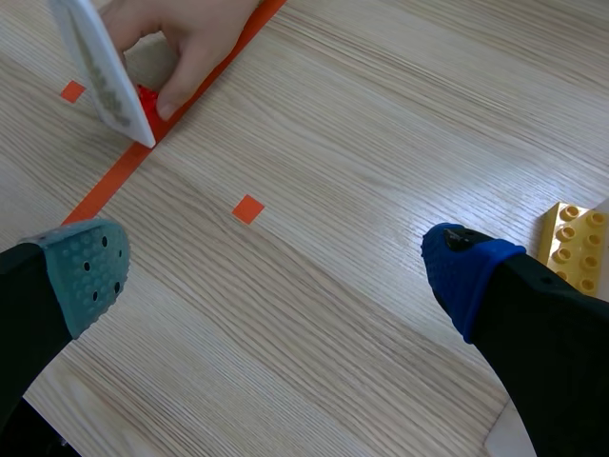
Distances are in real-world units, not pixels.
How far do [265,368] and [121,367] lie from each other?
10.8 centimetres

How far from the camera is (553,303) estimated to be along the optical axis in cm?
6.8

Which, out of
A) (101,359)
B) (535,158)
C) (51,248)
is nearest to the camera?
(51,248)

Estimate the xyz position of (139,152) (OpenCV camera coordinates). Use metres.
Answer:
(-0.150, -0.065, 0.325)

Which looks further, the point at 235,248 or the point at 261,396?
the point at 235,248

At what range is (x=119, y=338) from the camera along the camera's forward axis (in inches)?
10.96

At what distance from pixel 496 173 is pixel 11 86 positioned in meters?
0.455

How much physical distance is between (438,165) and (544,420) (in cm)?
25.3

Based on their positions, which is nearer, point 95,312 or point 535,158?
point 95,312

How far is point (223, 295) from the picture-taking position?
28.3 cm

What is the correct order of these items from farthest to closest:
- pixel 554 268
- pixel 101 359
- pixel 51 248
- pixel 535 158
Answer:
pixel 535 158
pixel 101 359
pixel 554 268
pixel 51 248

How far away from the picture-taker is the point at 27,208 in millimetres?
317

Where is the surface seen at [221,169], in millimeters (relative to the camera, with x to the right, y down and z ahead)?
(-75, -48, 314)

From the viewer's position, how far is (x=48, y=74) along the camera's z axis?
360 millimetres

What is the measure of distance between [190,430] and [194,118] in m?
0.251

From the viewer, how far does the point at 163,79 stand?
1.140ft

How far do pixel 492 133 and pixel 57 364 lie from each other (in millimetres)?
387

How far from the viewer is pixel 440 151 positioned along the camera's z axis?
0.305 metres

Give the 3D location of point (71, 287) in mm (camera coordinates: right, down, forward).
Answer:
(-58, 15, 89)

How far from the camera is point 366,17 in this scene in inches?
13.86

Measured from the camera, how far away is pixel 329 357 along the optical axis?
264 millimetres

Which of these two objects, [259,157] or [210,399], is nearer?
[210,399]

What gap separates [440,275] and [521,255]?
0.078ft
